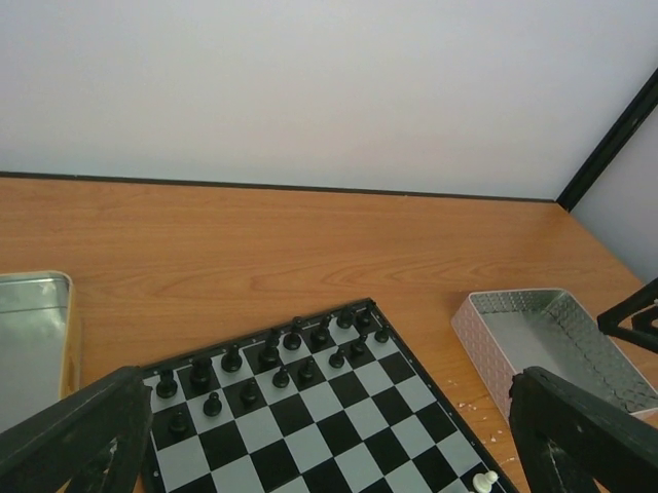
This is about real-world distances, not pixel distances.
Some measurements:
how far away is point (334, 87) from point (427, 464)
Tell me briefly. The 3D distance between point (427, 464) and point (334, 87) comes to 494 millimeters.
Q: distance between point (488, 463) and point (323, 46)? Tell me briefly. Straight-line distance, point (488, 463) to point (323, 46): 526 millimeters.
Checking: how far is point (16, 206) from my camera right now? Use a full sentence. From where the picture was taken, point (16, 206) is about 479 millimeters away.
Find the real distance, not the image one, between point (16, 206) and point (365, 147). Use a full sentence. A straight line from point (16, 206) to point (365, 147) would be 497 millimeters long.
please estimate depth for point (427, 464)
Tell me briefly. The z-distance from the camera to point (427, 464) is 351 millimeters.
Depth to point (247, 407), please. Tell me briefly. The range from the camera to point (247, 407) is 351 millimeters.
